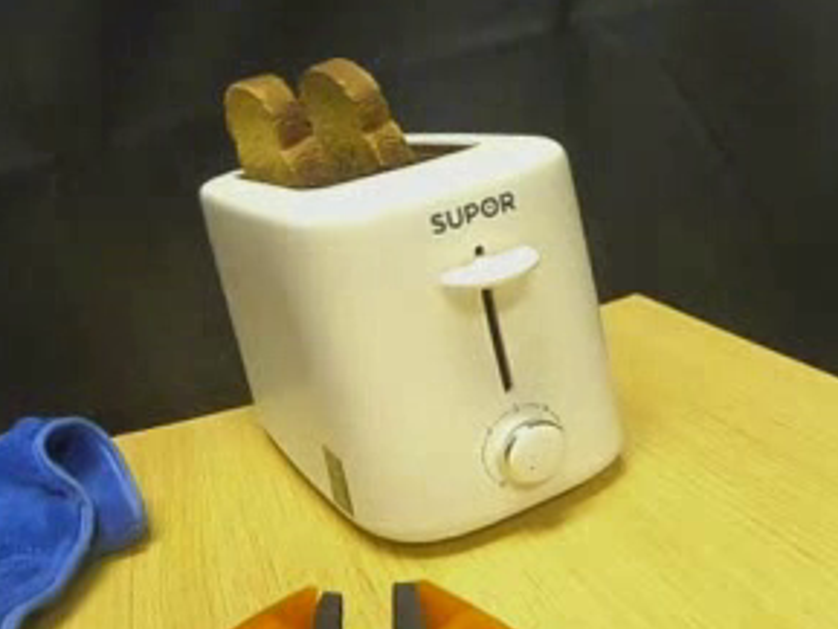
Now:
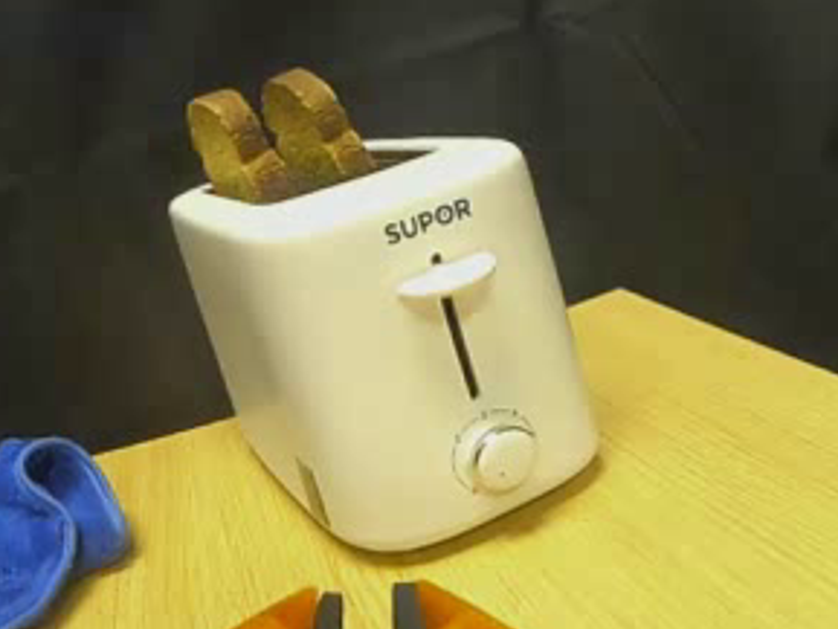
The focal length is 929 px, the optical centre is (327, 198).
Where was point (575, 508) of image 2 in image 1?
[598, 506]
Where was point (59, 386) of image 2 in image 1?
[79, 367]
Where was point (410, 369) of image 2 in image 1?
[446, 359]
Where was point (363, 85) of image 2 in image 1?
[396, 80]
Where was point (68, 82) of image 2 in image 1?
[102, 63]
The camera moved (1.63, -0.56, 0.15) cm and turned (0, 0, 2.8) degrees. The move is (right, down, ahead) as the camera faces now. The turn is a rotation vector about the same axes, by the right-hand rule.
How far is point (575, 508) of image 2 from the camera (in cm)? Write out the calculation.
In image 1: (598, 506)
Lens distortion: too large to triangulate
Depth by eye ≈ 34.0 cm
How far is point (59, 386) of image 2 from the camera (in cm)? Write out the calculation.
In image 1: (79, 367)
Lens distortion: too large to triangulate
Depth by eye ≈ 54.4 cm
